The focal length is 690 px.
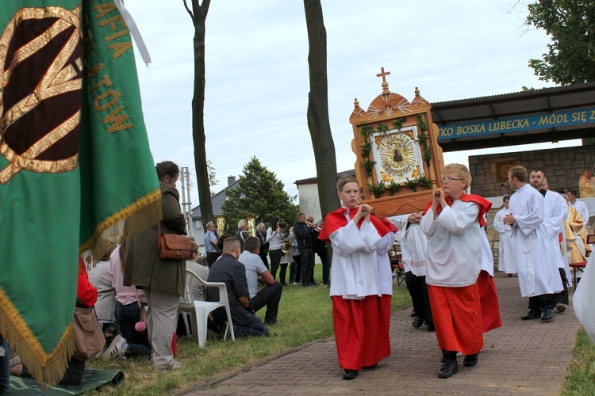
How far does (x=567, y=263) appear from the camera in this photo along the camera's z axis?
11.7 m

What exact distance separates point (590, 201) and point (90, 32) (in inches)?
704

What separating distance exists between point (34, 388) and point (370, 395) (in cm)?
290

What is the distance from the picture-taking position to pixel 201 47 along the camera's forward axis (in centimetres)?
1605

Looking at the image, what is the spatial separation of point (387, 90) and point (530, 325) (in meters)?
3.60

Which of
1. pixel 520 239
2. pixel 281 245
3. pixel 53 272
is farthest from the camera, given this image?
pixel 281 245

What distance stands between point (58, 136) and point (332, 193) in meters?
10.2

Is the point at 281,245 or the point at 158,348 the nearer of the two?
the point at 158,348

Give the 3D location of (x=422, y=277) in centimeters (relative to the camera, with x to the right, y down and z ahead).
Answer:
(166, 106, 920)

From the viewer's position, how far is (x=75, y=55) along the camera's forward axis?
254cm

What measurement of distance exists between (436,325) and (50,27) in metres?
4.76

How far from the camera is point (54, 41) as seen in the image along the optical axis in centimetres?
247

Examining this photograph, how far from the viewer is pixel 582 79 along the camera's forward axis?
29469 millimetres

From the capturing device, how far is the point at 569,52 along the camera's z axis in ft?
94.2

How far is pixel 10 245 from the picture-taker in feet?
7.47

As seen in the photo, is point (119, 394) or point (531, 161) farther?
point (531, 161)

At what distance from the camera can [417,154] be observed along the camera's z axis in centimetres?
812

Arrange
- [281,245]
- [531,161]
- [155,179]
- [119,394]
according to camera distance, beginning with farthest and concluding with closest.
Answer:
[531,161] → [281,245] → [119,394] → [155,179]

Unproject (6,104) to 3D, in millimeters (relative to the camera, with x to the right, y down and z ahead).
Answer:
(-999, -320, 2381)

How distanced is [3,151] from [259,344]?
6341 mm

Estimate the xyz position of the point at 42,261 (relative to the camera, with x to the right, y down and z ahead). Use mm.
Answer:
(-855, 214, 2324)

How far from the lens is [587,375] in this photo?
5.68 m

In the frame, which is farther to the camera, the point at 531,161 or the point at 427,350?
the point at 531,161
